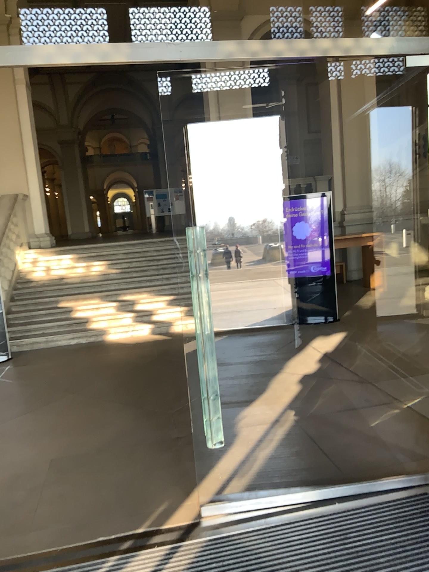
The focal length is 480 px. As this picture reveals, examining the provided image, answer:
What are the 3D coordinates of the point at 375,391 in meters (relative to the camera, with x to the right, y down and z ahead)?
(1.37, 0.94, 4.03)

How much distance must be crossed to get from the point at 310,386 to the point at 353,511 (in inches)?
71.0

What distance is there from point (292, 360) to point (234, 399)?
1072mm

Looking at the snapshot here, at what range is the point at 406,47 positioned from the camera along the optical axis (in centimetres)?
235

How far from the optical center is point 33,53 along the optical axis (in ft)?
6.77

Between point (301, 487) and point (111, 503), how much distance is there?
1087 mm

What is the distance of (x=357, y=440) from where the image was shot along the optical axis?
324cm

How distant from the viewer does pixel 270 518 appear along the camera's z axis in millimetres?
2451

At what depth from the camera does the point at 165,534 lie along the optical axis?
7.97 feet

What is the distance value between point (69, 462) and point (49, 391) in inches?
64.3

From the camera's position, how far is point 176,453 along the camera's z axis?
3248 millimetres

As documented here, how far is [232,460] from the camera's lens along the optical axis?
309 cm

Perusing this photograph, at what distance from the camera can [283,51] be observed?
2195 millimetres

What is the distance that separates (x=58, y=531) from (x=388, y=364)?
3387mm

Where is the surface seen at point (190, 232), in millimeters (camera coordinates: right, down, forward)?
(-120, -241, 2428)

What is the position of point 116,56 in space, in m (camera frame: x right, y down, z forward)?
(-0.43, -0.98, 2.09)

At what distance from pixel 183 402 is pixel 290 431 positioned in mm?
1097

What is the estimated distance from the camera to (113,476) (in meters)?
3.01
